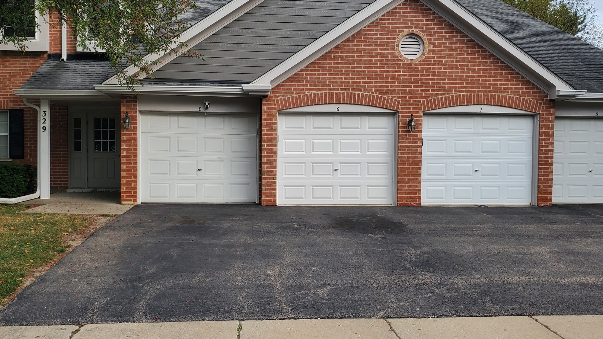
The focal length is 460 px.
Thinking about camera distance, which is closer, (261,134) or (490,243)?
(490,243)

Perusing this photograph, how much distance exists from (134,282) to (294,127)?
6.47m

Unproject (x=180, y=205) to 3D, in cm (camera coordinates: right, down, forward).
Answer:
(-296, 87, 1121)

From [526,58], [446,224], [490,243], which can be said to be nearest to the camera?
[490,243]

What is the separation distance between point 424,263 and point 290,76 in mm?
6021

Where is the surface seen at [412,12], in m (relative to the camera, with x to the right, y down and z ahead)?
(2.65, -3.74, 11.01)

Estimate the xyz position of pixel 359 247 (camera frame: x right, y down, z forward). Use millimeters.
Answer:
(889, 1213, 7190)

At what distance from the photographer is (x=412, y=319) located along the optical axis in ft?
14.7

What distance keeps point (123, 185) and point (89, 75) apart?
3180 mm

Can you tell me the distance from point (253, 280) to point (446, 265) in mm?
2650

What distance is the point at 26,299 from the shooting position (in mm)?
4825

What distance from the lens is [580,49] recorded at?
13929 millimetres

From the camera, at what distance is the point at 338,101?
11.0 meters

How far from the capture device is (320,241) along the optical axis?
7.58 metres

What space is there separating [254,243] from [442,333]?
379 centimetres

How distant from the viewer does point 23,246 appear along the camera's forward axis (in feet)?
22.2

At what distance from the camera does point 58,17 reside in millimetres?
12506

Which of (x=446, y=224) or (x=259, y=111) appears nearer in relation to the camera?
(x=446, y=224)

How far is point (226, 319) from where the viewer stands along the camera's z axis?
4.42 metres

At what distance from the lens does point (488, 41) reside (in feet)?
36.0

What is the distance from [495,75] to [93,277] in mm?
9821

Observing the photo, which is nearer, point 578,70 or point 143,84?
point 143,84

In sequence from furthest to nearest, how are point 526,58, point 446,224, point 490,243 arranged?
point 526,58, point 446,224, point 490,243
